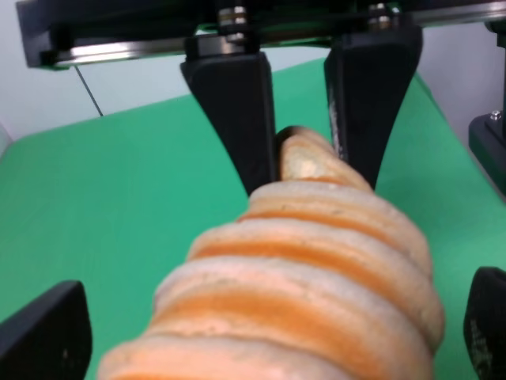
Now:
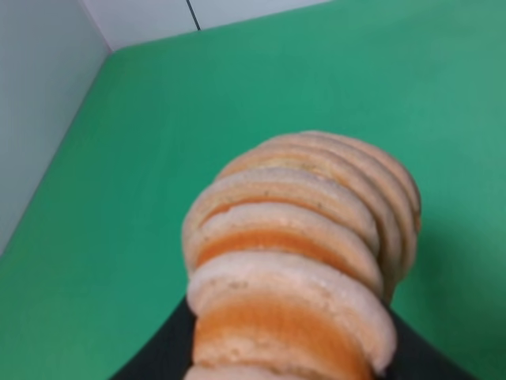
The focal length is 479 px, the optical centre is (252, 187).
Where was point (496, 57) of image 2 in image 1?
hidden
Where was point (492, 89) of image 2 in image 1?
hidden
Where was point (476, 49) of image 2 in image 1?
hidden
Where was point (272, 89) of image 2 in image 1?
[175, 165]
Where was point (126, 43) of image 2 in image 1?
[29, 133]
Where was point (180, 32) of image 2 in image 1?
[83, 119]
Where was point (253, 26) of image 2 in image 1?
[154, 109]
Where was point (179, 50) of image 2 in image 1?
[83, 135]
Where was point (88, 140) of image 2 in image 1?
out of view
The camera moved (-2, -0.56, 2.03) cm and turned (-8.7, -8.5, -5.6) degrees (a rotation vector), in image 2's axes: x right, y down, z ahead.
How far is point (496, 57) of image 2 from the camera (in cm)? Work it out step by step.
Same point in image 1: hidden, so can't triangulate
Depth ~ 40.9 cm
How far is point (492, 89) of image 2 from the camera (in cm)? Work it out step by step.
Same point in image 1: hidden, so can't triangulate
Depth ~ 38.7 cm
